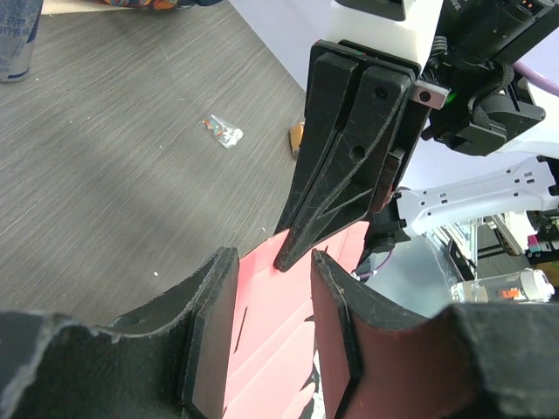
1. I need to know whether the sheet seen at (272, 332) is less than 0.3 m from the hand's fingertips.
yes
2. I need to know whether the small wrapper is less than 0.3 m from the hand's fingertips.
no
